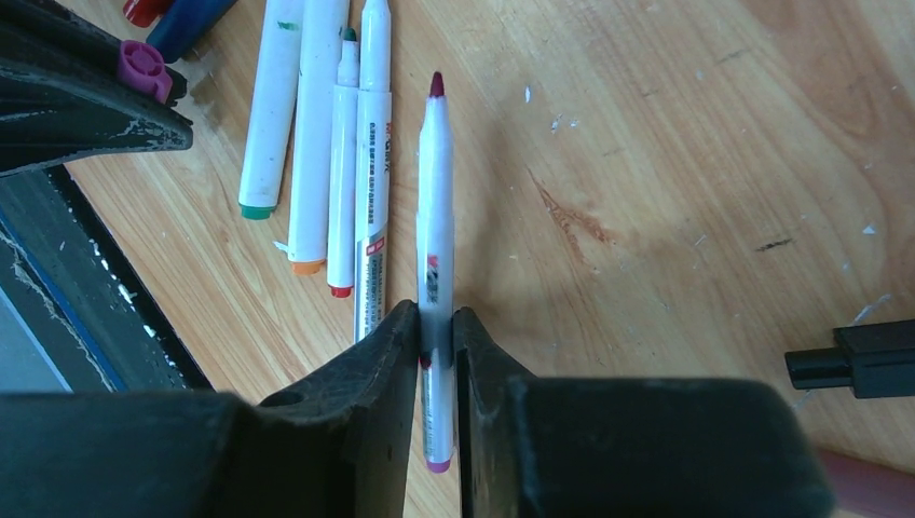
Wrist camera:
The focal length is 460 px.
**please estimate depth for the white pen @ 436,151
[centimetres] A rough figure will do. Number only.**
12

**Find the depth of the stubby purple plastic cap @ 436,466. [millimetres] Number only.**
151

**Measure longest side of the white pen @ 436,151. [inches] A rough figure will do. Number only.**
5

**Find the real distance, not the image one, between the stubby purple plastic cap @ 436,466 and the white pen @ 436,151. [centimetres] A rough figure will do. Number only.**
10

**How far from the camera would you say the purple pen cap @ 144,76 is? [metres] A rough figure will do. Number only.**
0.14

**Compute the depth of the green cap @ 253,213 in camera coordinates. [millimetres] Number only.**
166

